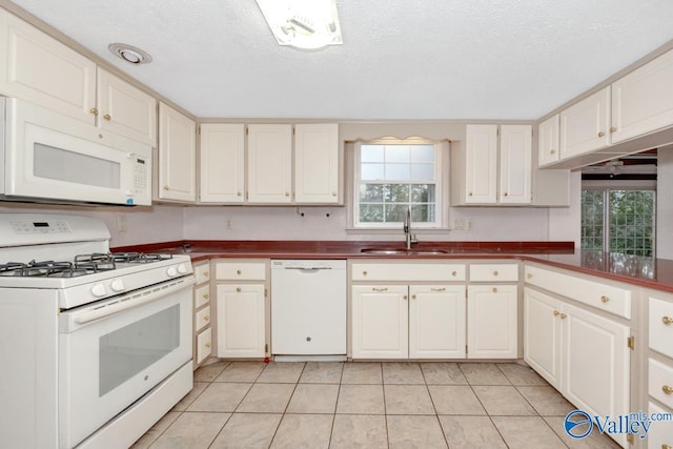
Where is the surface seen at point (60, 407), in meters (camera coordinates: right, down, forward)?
(-1.07, 0.71, 1.23)

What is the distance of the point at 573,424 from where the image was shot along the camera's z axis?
176cm

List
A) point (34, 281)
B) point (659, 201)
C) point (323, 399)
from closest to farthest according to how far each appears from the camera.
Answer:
1. point (34, 281)
2. point (323, 399)
3. point (659, 201)

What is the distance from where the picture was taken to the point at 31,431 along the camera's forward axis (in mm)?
1223

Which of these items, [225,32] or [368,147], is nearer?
[225,32]

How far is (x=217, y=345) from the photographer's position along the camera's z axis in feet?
8.25

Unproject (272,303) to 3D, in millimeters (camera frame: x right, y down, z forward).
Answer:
(-507, 628, 2512)

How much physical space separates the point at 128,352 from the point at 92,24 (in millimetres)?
1596

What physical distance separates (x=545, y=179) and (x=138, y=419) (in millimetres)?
3354

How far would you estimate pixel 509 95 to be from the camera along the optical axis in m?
2.26

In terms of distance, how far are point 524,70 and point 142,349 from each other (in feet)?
8.79

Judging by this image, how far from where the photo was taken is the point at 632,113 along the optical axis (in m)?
1.79

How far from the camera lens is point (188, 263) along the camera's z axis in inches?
79.3

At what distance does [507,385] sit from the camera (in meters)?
2.20

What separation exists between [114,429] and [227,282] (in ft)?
3.90

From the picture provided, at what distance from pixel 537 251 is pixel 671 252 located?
3.17ft

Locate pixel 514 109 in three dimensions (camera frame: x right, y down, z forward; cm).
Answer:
(143, -92, 253)

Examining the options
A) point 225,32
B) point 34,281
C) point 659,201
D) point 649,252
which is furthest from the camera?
point 649,252

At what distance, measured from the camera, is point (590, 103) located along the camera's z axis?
2.11m

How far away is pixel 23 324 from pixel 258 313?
1.45 meters

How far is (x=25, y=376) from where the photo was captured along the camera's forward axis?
122cm

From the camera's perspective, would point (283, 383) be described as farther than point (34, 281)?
Yes

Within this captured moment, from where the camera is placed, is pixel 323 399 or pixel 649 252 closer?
pixel 323 399
